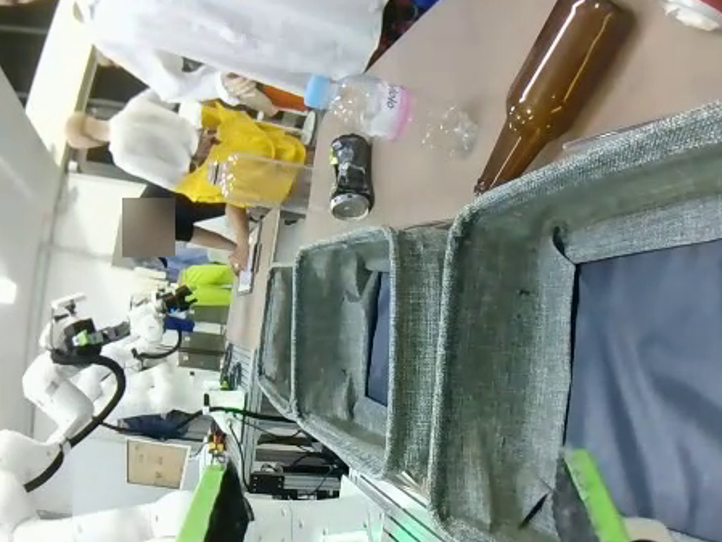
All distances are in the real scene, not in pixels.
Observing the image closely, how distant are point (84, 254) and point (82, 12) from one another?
473.4 centimetres

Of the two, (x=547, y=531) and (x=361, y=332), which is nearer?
(x=547, y=531)

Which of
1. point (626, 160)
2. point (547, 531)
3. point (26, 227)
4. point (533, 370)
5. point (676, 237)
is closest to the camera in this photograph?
point (626, 160)

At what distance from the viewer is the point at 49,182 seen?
505.7 centimetres

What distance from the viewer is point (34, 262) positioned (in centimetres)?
486.2

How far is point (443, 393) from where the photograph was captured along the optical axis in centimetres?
37.9

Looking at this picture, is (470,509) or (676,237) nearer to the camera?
(676,237)

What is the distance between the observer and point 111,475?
508.4 cm

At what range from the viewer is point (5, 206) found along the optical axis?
12.968 feet

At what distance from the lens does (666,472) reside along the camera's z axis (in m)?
0.28

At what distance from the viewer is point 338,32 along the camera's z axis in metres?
1.18

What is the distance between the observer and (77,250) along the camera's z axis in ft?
17.60

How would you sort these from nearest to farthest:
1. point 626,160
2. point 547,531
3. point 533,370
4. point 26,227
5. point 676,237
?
point 626,160 → point 676,237 → point 547,531 → point 533,370 → point 26,227

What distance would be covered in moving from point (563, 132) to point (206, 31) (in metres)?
0.98

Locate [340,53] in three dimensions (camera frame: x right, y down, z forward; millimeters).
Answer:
(-48, -475, 1212)

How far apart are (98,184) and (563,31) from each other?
5.93m

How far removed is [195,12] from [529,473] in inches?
44.61

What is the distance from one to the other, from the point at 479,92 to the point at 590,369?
1.091ft

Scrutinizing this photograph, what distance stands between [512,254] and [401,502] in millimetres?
632

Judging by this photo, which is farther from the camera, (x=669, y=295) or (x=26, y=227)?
(x=26, y=227)

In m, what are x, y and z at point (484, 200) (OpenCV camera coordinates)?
(0.078, -0.045, 0.361)

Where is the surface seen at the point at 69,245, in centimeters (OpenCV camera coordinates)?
(-291.4, -29.8, 533.3)

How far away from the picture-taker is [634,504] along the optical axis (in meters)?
0.29
